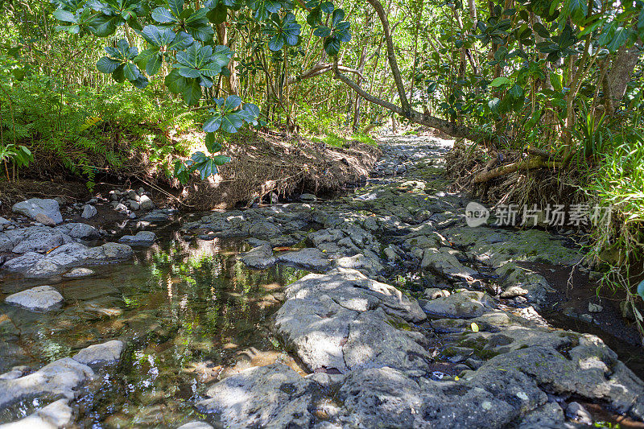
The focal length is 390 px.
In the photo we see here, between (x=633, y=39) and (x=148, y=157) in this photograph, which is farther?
(x=148, y=157)

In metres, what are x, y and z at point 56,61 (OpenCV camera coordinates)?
(-4.70, -2.71, 6.84)

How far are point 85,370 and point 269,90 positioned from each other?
830 centimetres

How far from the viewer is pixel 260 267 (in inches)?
164

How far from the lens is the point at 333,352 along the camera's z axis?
2.43 metres

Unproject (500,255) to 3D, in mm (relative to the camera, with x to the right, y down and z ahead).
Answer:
(1879, 433, 4070)

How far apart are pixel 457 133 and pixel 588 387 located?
3929mm

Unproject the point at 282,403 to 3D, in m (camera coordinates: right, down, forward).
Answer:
(-0.19, 0.94, 1.92)

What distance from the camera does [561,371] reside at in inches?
80.7

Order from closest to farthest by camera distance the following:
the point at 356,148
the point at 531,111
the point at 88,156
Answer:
1. the point at 531,111
2. the point at 88,156
3. the point at 356,148

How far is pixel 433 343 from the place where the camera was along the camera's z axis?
2.62m

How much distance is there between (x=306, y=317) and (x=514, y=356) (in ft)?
4.42

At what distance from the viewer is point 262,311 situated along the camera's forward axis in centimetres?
315

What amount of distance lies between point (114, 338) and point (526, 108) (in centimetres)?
573

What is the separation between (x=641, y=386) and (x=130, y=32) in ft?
31.3

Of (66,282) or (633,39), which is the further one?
(66,282)

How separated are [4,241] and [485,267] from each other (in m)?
5.10

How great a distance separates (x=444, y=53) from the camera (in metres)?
7.48

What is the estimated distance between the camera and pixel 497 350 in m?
2.38

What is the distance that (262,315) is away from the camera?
309 cm

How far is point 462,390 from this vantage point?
1.94 m

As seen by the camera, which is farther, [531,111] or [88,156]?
[88,156]

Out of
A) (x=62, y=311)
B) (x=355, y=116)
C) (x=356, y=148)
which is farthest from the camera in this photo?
(x=355, y=116)
